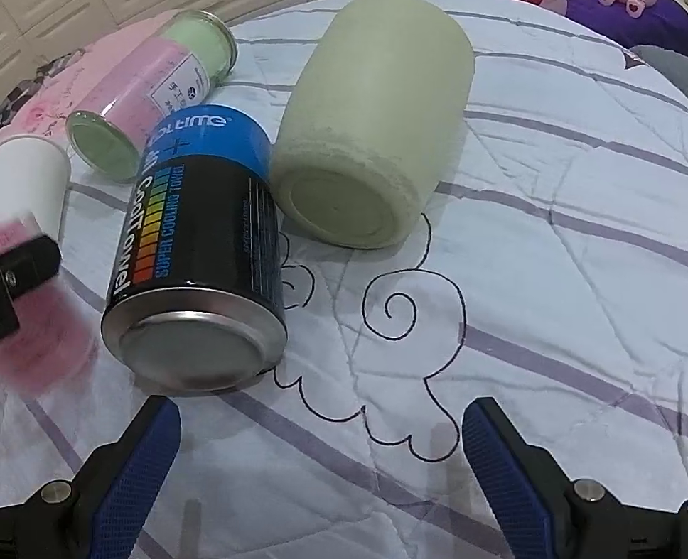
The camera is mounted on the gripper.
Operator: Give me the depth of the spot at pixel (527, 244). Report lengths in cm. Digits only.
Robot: 16.5
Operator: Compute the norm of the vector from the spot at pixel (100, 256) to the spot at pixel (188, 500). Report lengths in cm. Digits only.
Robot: 16.1
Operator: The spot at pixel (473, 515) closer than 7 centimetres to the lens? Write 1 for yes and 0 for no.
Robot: 0
